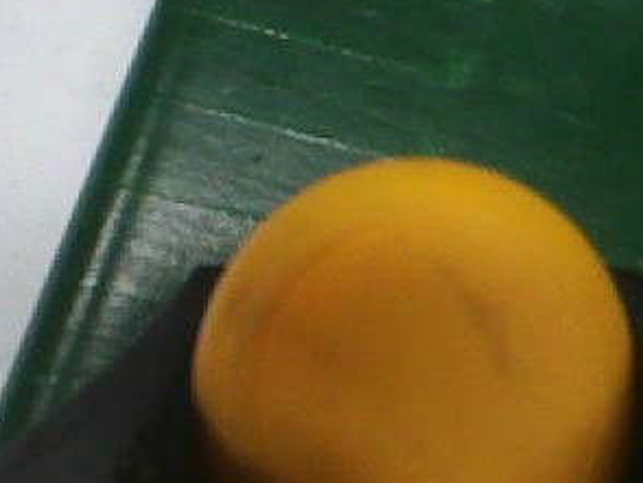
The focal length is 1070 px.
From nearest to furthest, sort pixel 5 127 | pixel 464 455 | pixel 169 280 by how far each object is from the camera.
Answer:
pixel 464 455
pixel 169 280
pixel 5 127

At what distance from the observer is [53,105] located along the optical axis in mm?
237

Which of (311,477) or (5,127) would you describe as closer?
(311,477)

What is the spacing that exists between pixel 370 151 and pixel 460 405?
0.078 meters

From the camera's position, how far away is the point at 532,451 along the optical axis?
0.099 m

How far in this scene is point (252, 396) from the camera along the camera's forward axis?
0.101m

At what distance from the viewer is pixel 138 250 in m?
0.168

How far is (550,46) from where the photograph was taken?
174 mm

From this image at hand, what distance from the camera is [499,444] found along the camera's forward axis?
0.324ft

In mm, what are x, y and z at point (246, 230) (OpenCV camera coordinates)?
(-12, -2, 170)

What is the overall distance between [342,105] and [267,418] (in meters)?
0.081

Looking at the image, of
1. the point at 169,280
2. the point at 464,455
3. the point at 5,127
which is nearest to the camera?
the point at 464,455

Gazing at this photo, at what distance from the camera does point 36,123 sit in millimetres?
237

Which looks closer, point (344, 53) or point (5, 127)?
point (344, 53)

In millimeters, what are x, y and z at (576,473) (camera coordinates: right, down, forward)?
(23, 21, 100)

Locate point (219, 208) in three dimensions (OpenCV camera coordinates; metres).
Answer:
(-0.016, -0.005, 0.169)

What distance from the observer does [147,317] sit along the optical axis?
0.551 feet

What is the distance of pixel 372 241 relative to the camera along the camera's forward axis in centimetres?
10.2

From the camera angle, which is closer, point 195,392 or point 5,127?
point 195,392

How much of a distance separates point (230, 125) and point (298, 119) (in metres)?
0.011

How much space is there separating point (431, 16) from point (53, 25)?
10.1 cm

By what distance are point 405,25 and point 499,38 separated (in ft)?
0.052

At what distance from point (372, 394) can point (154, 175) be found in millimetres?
80
